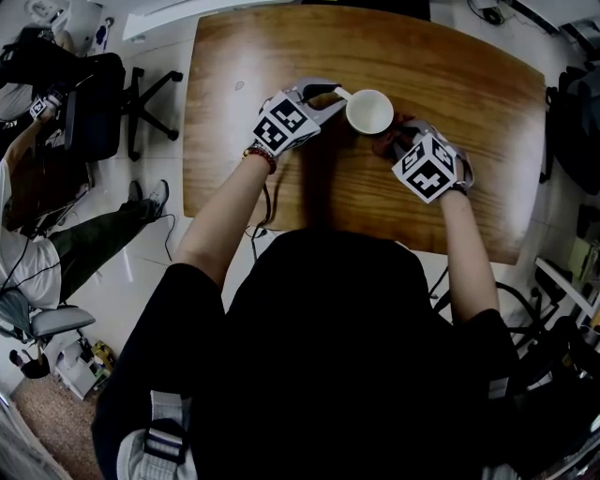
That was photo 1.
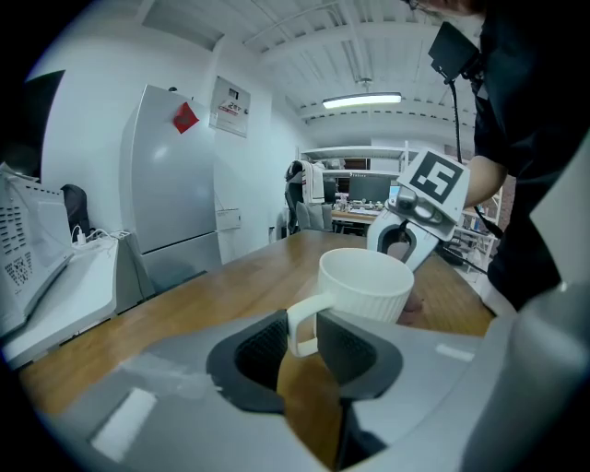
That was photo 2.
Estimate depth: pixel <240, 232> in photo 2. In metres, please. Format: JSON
{"answer_m": 1.47}
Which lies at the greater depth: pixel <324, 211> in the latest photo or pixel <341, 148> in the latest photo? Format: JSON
{"answer": "pixel <341, 148> in the latest photo"}
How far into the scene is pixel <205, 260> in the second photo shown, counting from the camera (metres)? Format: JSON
{"answer_m": 0.82}
